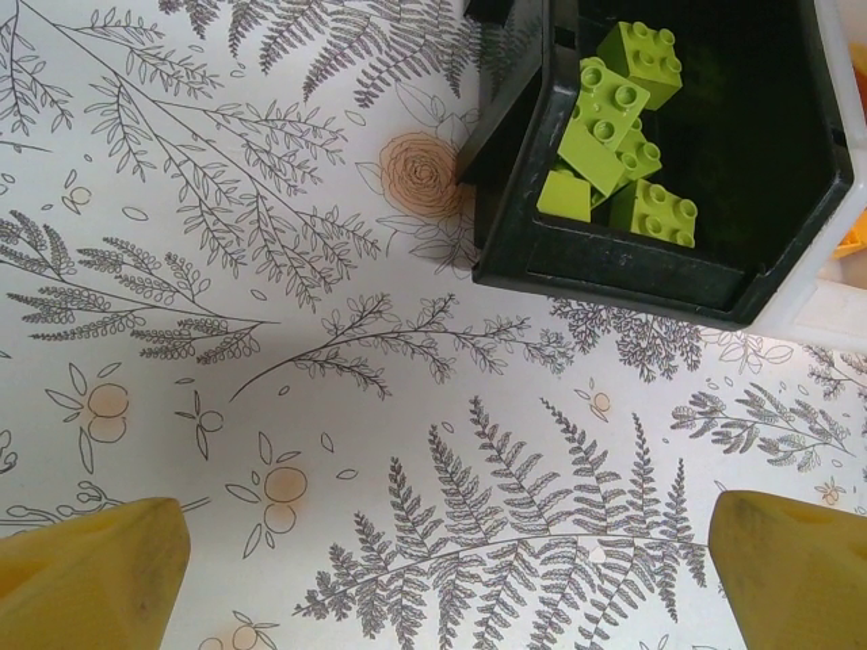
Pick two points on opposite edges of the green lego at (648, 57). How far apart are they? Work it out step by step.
Physical span ≈ 4.2 cm
Endpoints: (618, 25), (678, 90)
Apparent span = √((678 − 618)² + (90 − 25)²) = 88 px
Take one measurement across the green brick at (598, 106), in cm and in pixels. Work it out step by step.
Physical span ≈ 2.5 cm
Endpoints: (585, 125), (620, 75)
Apparent span = √((620 − 585)² + (125 − 75)²) = 61 px
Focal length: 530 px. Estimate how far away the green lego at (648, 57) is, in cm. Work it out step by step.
Distance = focal length × physical span ÷ apparent span = 530 × 4.2 ÷ 88 = 25.3 cm
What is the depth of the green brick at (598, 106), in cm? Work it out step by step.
Distance = focal length × physical span ÷ apparent span = 530 × 2.5 ÷ 61 = 21.7 cm
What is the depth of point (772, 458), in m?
0.238
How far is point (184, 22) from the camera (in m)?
0.198
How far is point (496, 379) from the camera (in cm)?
20.1
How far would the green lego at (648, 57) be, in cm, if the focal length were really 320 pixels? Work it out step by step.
Distance = focal length × physical span ÷ apparent span = 320 × 4.2 ÷ 88 = 15.3 cm
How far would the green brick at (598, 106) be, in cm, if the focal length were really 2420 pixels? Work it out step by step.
Distance = focal length × physical span ÷ apparent span = 2420 × 2.5 ÷ 61 = 99.2 cm
